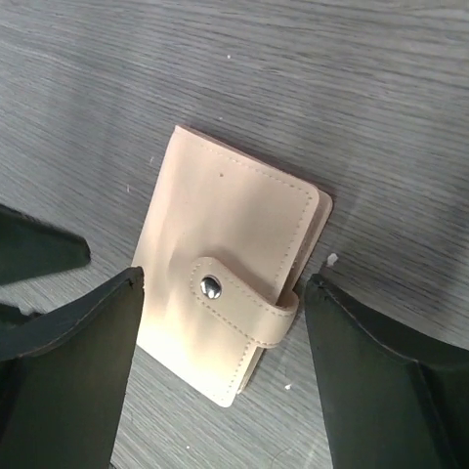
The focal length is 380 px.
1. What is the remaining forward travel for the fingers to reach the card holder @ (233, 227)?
1.6 cm
